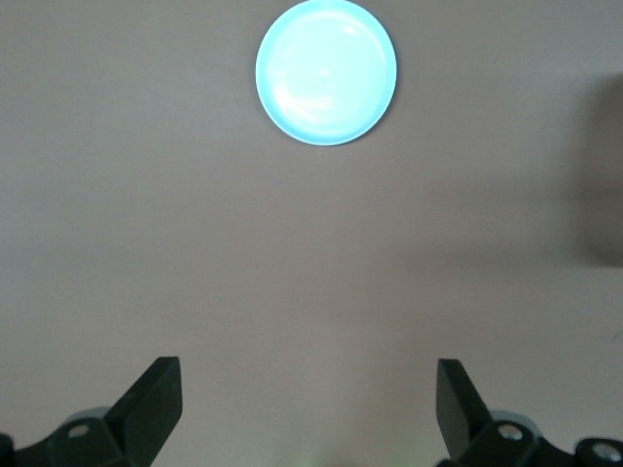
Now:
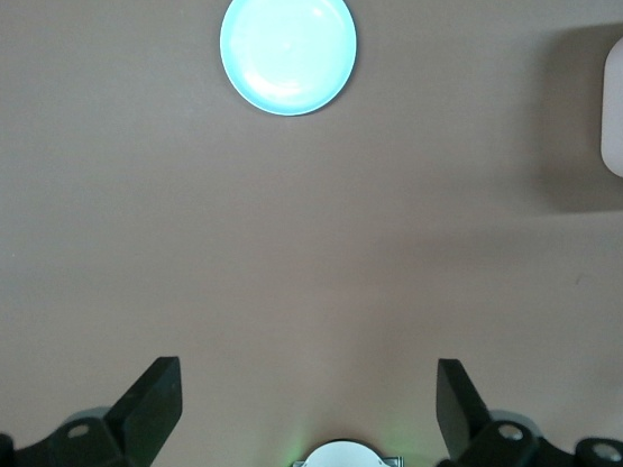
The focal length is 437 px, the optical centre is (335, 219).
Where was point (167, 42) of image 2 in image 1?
[203, 62]
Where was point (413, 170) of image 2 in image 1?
[446, 209]
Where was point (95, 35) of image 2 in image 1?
[133, 51]
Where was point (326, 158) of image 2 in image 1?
[355, 191]
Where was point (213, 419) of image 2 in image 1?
[220, 445]
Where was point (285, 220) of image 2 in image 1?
[309, 251]
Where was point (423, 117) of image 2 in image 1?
[461, 155]
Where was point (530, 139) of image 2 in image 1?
[573, 186]
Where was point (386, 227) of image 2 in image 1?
[413, 266]
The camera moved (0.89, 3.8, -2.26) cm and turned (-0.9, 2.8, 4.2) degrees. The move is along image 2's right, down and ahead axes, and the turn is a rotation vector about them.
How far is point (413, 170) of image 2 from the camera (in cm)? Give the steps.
In image 1: (446, 209)
Lens distortion: small
Without the rotation = (446, 209) rotated by (0.9, -2.8, -4.2) degrees = (422, 195)
Disparity in y = 195 - 170 = 25 px
Pixels from centre = 195 - 219 = -24 px
Depth = (focal length × move down - pixels from centre × move ahead) / disparity = (437 × 3.8 - (-24) × (-2.26)) / 25 = (1660.6 - 54.24) / 25 = 1606.36 / 25 = 64.3 cm
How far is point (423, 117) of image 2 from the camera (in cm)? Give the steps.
In image 1: (461, 155)
Lens distortion: small
Without the rotation = (461, 155) rotated by (0.9, -2.8, -4.2) degrees = (433, 141)
Disparity in y = 141 - 117 = 24 px
Pixels from centre = 141 - 219 = -78 px
Depth = (focal length × move down - pixels from centre × move ahead) / disparity = (437 × 3.8 - (-78) × (-2.26)) / 24 = (1660.6 - 176.28) / 24 = 1484.32 / 24 = 61.8 cm
